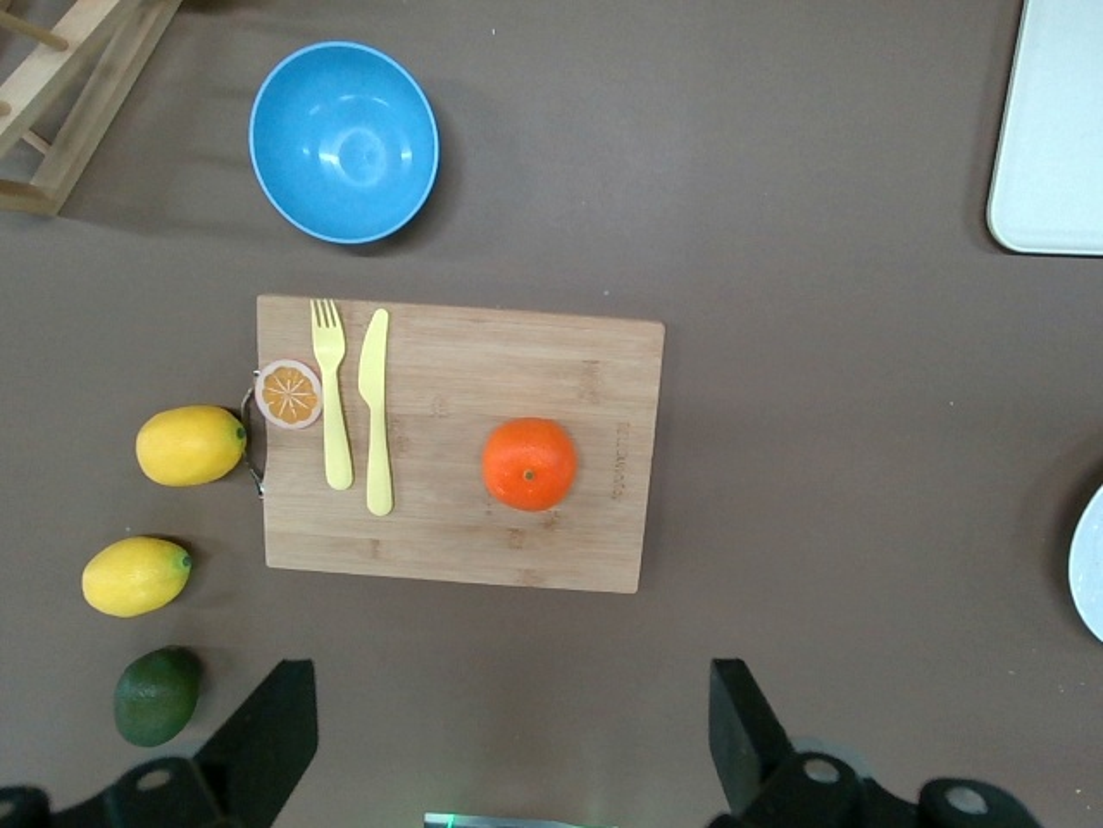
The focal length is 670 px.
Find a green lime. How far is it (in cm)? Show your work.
Position in the image: (159, 685)
Edge pixels: (157, 651), (157, 744)
Size in the image = 744 − 651 = 93 px
Real size ≈ 8.1 cm
Distance = focal length × real size ÷ size in the image = 670 × 8.1 ÷ 93 = 58.4 cm
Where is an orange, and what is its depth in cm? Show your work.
Position in the image: (529, 461)
Edge pixels: (483, 464), (576, 464)
Size in the image = 576 − 483 = 93 px
Real size ≈ 7.2 cm
Distance = focal length × real size ÷ size in the image = 670 × 7.2 ÷ 93 = 51.9 cm
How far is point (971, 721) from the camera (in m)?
0.631
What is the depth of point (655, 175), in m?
0.524
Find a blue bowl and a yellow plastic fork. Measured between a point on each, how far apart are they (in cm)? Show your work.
Blue bowl: pixel (342, 125), depth ≈ 50.3 cm
Yellow plastic fork: pixel (328, 332), depth ≈ 53.9 cm
Difference in the image plane ≈ 15.4 cm
Depth difference = 53.9 − 50.3 = 3.6 cm
Total distance = √(difference in the image plane² + depth difference²) = √(15.4² + 3.6²) = 15.8 cm
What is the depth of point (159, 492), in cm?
58.6
